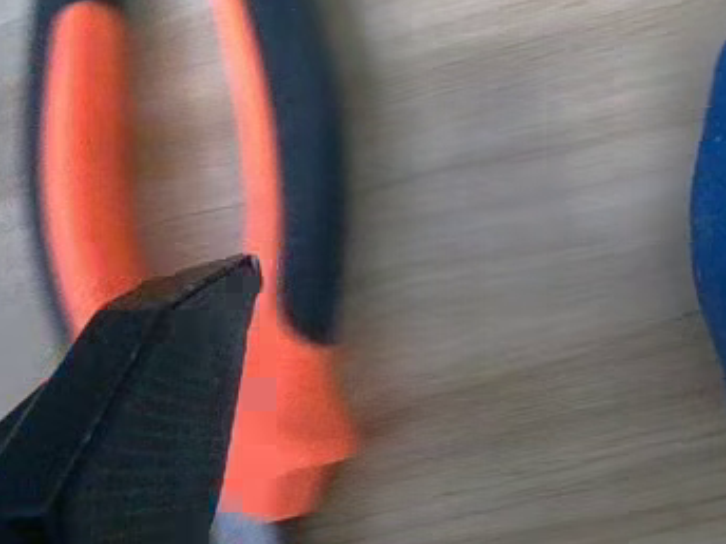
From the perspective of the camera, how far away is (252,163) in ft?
0.418

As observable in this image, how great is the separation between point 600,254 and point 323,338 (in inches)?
1.67

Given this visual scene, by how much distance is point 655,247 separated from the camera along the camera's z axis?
0.384ft

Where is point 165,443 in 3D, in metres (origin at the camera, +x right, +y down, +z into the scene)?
(-0.018, 0.016, 0.080)

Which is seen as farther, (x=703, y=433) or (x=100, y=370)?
(x=703, y=433)

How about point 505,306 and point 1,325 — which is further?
point 1,325

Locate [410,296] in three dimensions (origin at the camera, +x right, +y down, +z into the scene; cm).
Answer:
(0.8, 0.4, 13.1)

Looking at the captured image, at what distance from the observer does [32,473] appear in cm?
6.5

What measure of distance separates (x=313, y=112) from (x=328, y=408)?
0.143 feet

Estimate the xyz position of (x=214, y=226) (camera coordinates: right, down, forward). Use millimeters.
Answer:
(-24, -8, 143)

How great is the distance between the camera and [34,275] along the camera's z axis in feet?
0.518

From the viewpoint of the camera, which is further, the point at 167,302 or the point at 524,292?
the point at 524,292

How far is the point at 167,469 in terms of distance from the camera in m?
0.081

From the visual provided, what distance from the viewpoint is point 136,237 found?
14.6 centimetres

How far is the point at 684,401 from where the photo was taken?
0.380 ft

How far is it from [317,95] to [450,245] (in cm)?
3.0

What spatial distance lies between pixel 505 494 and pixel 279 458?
3.4 centimetres

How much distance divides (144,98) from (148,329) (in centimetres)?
8.2

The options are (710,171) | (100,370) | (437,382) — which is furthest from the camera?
(437,382)

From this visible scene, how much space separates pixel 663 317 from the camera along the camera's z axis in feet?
0.383

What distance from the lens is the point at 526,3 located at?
0.411 feet

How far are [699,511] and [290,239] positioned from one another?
0.231ft

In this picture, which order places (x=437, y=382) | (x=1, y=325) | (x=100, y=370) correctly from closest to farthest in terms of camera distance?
(x=100, y=370), (x=437, y=382), (x=1, y=325)
